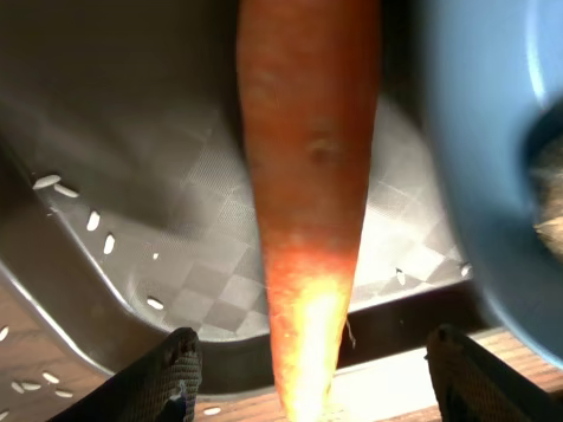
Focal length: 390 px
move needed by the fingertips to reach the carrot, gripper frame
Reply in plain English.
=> Expressed in the hand's own frame, the displacement to the carrot is 0.0 centimetres to the left, 7.0 centimetres up and 0.1 centimetres forward.
